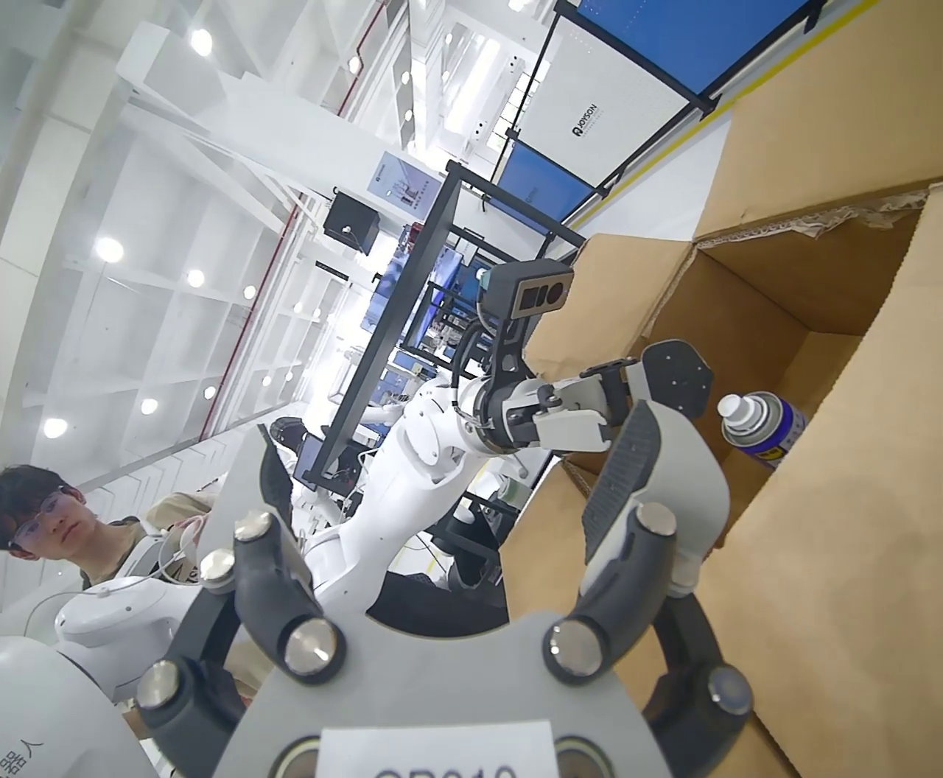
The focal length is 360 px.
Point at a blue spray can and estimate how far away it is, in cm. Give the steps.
Position in the image: (765, 429)
Opposite edges: (739, 450), (775, 395)
Apparent size = sqrt((775 - 739)^2 + (450 - 395)^2) = 66 px
True size: about 4.5 cm
Distance from the camera = focal length * true size / apparent size = 360 * 4.5 / 66 = 24.5 cm
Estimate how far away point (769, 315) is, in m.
0.322
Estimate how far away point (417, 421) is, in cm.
39.3
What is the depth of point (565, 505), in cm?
32.2
